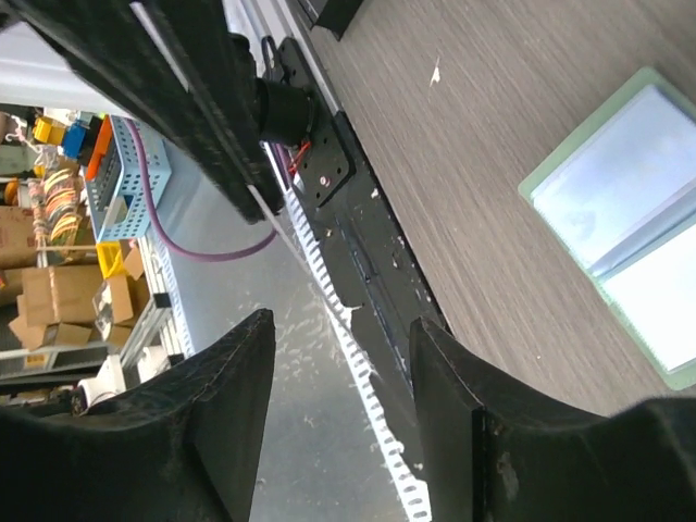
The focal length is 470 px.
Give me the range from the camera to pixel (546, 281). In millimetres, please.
324
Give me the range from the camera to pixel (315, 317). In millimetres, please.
515
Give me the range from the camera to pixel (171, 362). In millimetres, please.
824
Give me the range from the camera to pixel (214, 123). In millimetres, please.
118
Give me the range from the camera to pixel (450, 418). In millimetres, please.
86
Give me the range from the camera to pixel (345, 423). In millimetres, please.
483
